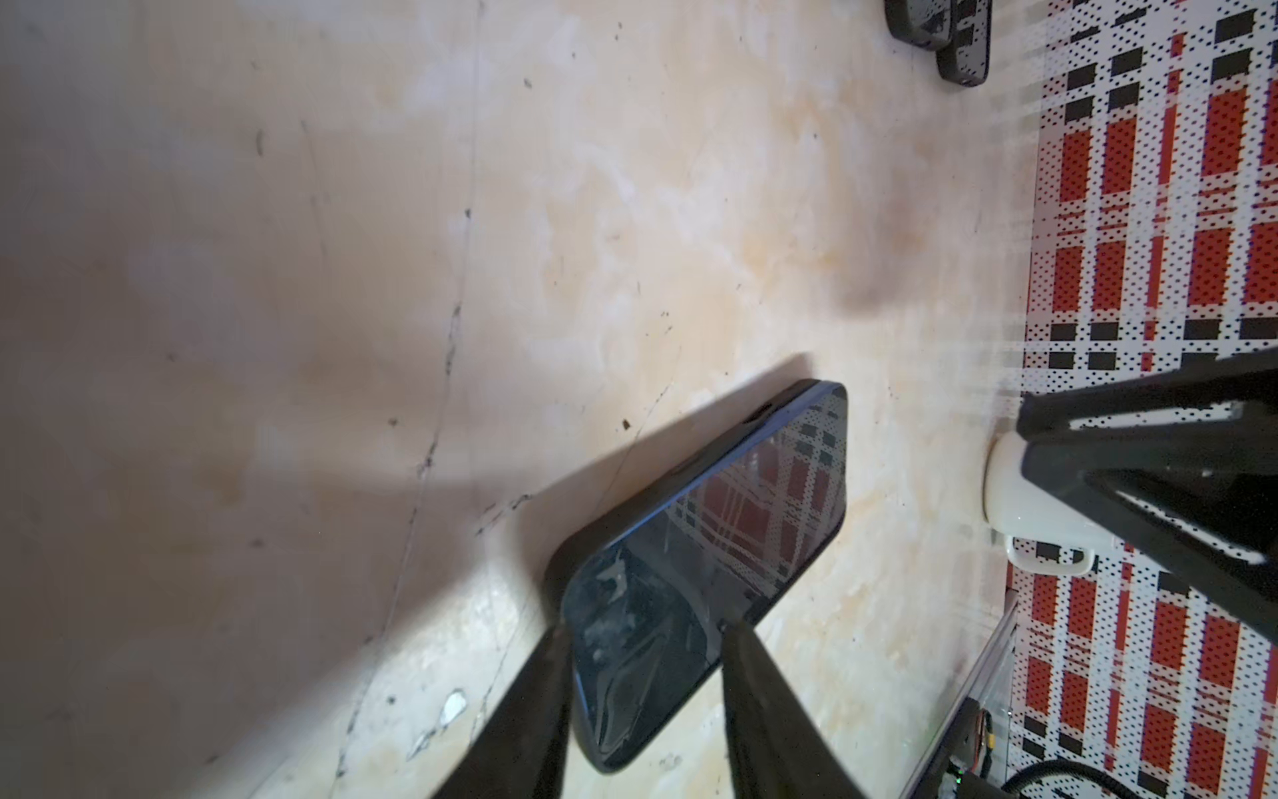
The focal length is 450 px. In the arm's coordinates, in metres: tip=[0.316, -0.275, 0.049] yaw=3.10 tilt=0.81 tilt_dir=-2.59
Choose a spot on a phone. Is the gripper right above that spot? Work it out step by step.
Phone: pixel (694, 556)
Where the gripper would land: (571, 603)
Offset right in the image: about 0.044 m
Offset up in the image: about 0.001 m
Image right, in the arm's axes = (cos(yaw), sin(yaw)) = (cos(3.10), sin(3.10)) = (-0.999, 0.042)
Image up, in the arm's axes = (-sin(yaw), cos(yaw)) = (-0.042, -0.999)
Move = offset right * image right + offset up * image up = 0.044 * (-0.999, 0.042) + 0.001 * (-0.042, -0.999) = (-0.044, 0.001) m
Target = tip + move = (0.316, -0.275) + (-0.044, 0.001) = (0.272, -0.274) m
Length of the move = sqrt((-0.044)^2 + 0.001^2) = 0.044 m
Lined up (within 0.02 m)? 0.044 >= 0.02, so no
